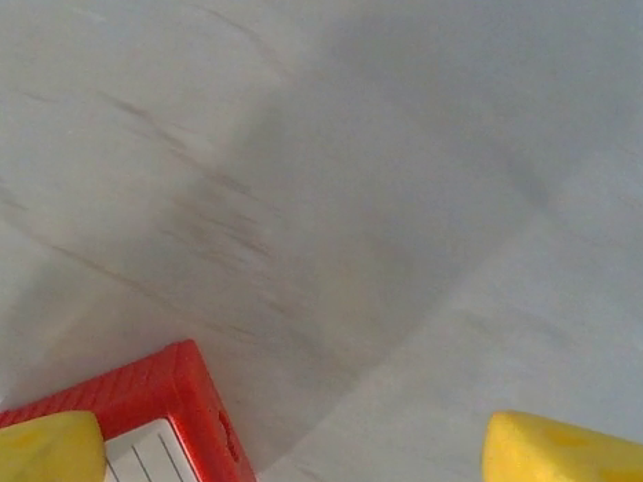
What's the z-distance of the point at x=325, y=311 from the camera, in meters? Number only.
0.117
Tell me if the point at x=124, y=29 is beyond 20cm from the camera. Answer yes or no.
No.
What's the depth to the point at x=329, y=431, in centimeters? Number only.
12.2
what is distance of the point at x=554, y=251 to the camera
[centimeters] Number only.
12.6
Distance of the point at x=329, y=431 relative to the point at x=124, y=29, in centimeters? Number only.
9.4
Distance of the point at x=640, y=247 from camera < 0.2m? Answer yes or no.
Yes.
